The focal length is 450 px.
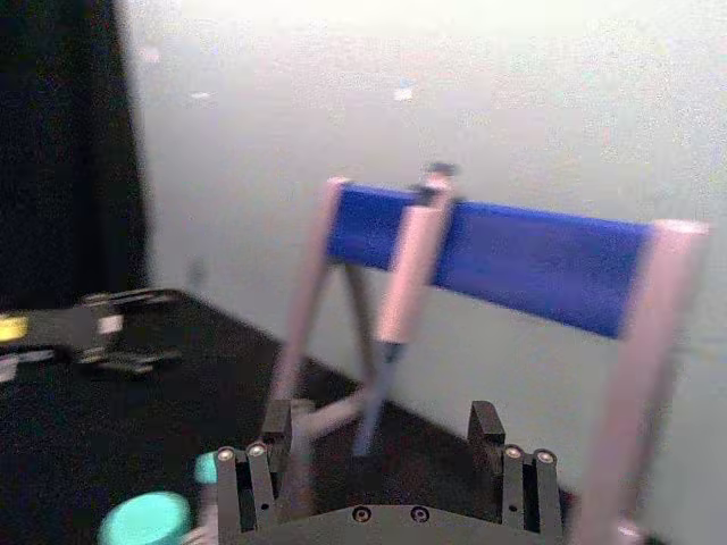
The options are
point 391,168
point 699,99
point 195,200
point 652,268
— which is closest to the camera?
point 652,268

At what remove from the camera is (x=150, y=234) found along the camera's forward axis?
989mm

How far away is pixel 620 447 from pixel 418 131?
348 mm

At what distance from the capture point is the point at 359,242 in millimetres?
396

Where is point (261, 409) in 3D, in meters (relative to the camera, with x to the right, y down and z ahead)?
(-0.116, 0.160, 0.523)

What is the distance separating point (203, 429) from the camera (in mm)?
479

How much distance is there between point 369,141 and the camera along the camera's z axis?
52.3 cm

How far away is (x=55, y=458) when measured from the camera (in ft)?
1.383

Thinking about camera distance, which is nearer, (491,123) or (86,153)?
(491,123)

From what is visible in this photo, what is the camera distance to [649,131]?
334 millimetres

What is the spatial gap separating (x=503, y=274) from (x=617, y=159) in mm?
148

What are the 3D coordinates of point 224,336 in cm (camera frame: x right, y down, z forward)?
(-21.7, 10.2, 71.0)

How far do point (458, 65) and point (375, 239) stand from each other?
19.6 cm

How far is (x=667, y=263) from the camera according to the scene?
238 millimetres

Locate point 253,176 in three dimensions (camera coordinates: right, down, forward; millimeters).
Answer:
(-165, -149, 691)

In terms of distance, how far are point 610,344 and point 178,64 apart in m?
0.794

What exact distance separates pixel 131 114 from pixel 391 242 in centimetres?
79.7

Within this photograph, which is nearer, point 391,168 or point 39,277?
point 391,168

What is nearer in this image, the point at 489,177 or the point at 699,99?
the point at 699,99

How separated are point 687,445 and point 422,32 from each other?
0.440 m

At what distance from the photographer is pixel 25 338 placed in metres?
0.363

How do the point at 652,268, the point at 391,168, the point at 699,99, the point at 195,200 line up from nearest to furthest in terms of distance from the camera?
the point at 652,268, the point at 699,99, the point at 391,168, the point at 195,200

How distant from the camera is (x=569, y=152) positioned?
1.232 feet
